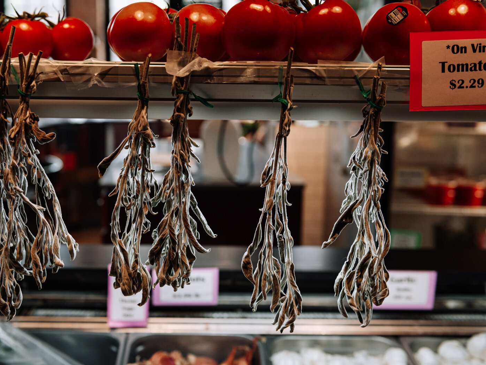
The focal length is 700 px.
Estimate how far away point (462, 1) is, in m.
0.715
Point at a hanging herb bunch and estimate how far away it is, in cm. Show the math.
Pixel: (5, 200)
Endpoints: (9, 317), (12, 29)
Apparent span = sqrt((12 - 9)^2 + (317 - 29)^2) = 288 px
True span: about 27.6 cm
Depth = focal length * true span / apparent span = 700 * 27.6 / 288 = 67.1 cm
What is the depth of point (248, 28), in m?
0.688
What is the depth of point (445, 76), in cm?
68.2
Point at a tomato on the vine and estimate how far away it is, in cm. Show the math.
Pixel: (204, 28)
Endpoints: (192, 4), (219, 59)
Apparent span = sqrt((219 - 192)^2 + (59 - 4)^2) = 61 px
True span: about 6.4 cm
Depth = focal length * true span / apparent span = 700 * 6.4 / 61 = 73.4 cm
